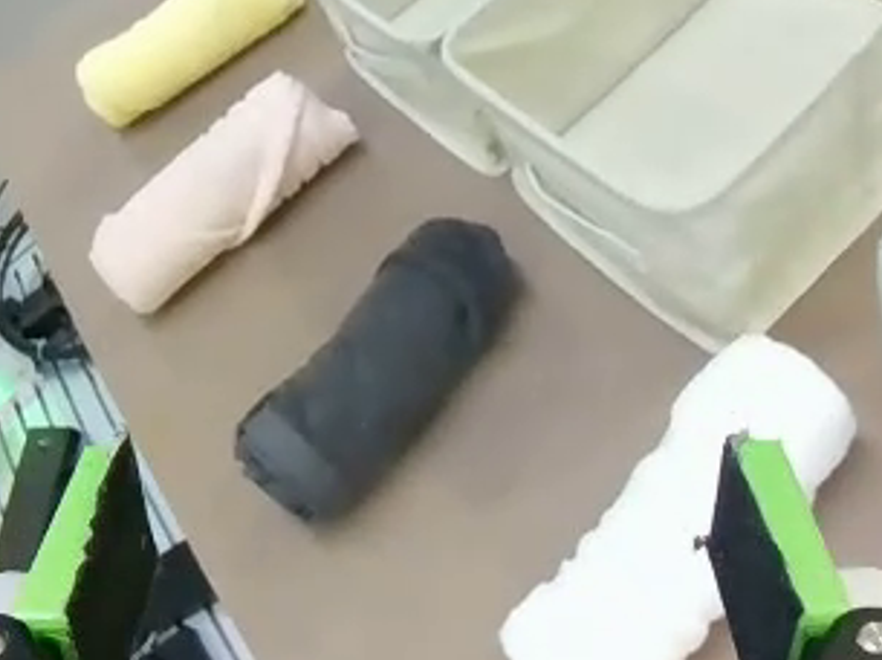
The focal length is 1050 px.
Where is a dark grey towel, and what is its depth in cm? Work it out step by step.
Position in the image: (328, 432)
Opposite edges: (270, 496), (499, 239)
Apparent size = √((499 − 270)² + (496 − 239)²) = 344 px
True size ≈ 21.1 cm
Depth = focal length × true size / apparent size = 1050 × 21.1 / 344 = 64.4 cm
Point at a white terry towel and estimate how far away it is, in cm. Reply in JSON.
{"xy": [597, 641], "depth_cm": 45.3}
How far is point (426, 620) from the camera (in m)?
0.571
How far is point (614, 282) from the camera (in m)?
0.652
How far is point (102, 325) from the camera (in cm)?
82.2
